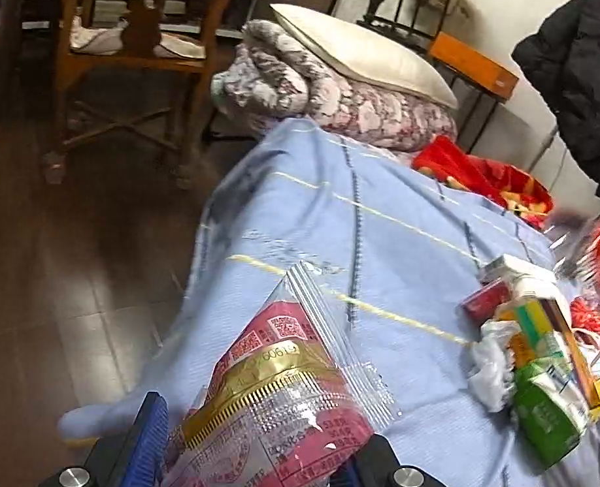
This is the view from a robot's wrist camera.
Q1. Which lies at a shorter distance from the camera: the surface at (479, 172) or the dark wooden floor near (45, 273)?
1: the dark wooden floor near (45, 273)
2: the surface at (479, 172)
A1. 1

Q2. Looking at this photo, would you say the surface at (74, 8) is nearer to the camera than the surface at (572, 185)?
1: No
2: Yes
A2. 2

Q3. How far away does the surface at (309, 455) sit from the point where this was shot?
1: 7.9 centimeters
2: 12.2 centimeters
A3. 1

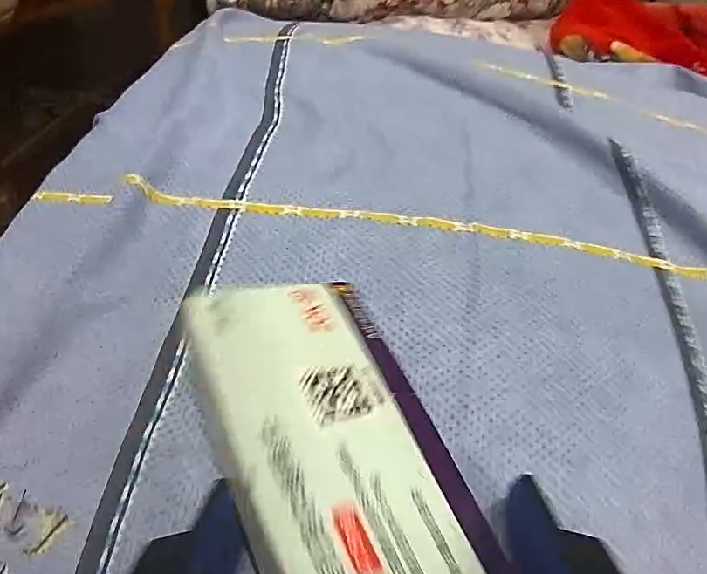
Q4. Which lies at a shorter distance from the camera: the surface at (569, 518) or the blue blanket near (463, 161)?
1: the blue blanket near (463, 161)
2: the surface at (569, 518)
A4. 2

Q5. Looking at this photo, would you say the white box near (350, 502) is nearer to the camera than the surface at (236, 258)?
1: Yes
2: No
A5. 1

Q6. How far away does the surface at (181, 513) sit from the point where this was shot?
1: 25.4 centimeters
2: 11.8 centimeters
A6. 2

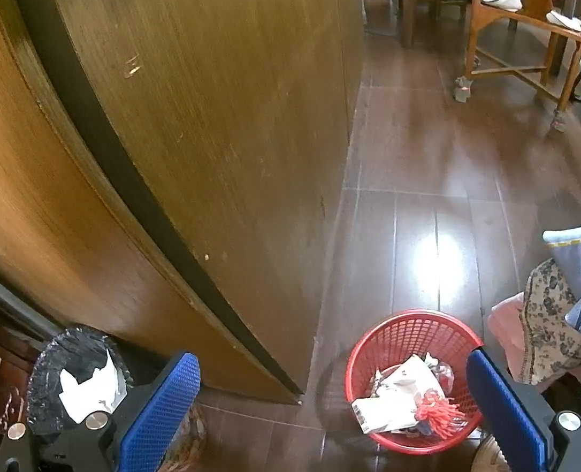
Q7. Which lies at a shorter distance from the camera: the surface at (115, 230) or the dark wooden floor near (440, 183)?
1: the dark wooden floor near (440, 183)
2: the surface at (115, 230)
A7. 2

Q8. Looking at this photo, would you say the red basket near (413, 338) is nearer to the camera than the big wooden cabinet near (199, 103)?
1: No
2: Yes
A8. 1

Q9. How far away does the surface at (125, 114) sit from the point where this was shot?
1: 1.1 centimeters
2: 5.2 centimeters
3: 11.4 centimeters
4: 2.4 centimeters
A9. 3

